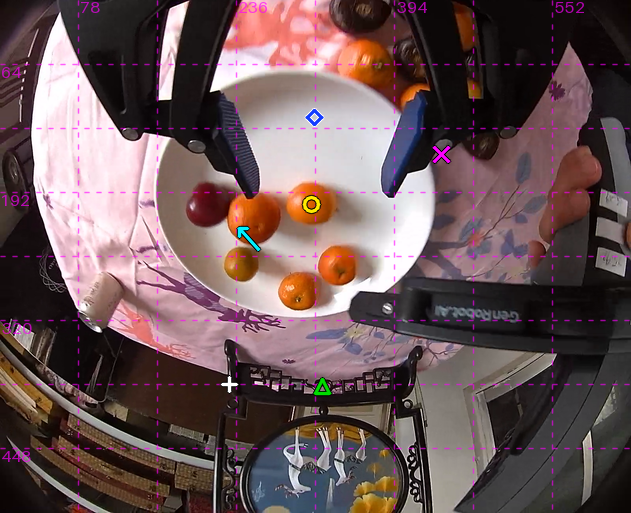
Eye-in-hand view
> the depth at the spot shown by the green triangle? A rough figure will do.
I'd say 44 centimeters.
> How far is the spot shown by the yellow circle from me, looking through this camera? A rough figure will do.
Estimated at 18 centimeters.
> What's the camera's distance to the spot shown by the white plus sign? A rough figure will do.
Roughly 39 centimeters from the viewpoint.
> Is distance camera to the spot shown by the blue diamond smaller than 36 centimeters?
Yes
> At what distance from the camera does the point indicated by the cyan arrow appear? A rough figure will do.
Somewhere near 19 centimeters.
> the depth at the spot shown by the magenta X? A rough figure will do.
Looks like 19 centimeters.
